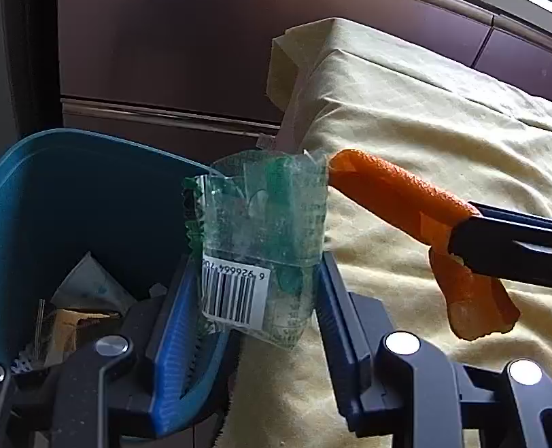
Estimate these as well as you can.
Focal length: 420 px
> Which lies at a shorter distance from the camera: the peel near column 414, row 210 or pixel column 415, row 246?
peel near column 414, row 210
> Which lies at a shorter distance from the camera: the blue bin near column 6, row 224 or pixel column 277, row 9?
blue bin near column 6, row 224
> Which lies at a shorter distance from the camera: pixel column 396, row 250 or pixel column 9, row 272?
pixel column 396, row 250
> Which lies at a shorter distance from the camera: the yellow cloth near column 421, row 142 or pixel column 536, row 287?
pixel column 536, row 287
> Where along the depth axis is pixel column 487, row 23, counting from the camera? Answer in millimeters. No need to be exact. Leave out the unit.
598
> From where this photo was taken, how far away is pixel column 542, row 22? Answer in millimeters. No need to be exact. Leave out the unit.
599
